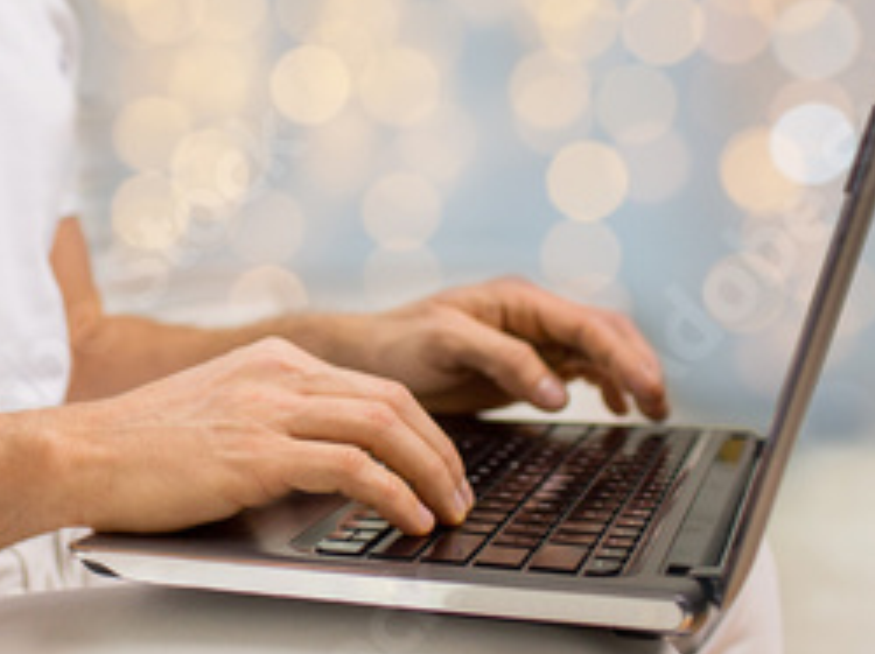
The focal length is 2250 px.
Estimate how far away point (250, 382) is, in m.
0.86
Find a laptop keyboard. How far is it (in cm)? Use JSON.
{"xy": [537, 501], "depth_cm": 91.3}
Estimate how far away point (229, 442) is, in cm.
81.9
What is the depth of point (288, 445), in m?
0.82
